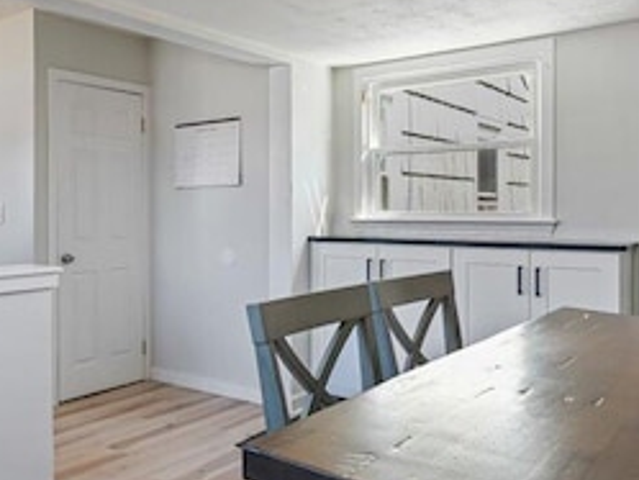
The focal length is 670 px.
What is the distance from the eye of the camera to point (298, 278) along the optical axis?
401 cm

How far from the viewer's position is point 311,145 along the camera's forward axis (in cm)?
412

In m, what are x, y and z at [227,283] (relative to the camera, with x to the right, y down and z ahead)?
(-0.63, 0.28, 4.28)

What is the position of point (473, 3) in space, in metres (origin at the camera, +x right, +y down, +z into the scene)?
(0.63, -1.03, 3.10)

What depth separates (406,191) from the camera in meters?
4.19

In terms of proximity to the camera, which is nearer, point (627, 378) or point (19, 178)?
point (627, 378)

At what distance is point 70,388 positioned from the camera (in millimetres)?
3971

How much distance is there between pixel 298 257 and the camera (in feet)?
13.1

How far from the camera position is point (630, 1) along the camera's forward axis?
126 inches

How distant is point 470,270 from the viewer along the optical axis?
3.66 meters

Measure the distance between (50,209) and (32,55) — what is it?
91 centimetres

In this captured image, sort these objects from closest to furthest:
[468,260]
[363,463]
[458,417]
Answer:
[363,463] → [458,417] → [468,260]

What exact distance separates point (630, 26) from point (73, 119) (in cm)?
302

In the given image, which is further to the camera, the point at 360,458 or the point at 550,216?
the point at 550,216

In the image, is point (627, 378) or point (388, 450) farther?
point (627, 378)

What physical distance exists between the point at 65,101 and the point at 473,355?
10.3 feet

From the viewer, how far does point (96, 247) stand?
414 cm

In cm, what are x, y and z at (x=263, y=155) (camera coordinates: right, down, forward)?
(-38, -52, 411)

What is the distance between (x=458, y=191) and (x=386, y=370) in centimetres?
234

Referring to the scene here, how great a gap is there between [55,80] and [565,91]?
282 cm

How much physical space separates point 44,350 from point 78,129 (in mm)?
1936

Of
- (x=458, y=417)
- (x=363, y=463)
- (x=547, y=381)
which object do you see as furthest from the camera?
(x=547, y=381)

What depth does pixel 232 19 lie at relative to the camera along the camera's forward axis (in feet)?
10.4
